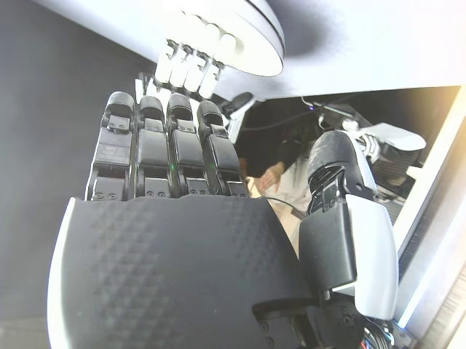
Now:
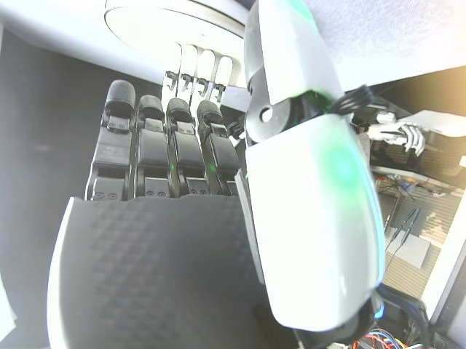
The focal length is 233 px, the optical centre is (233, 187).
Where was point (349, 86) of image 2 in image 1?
[334, 89]
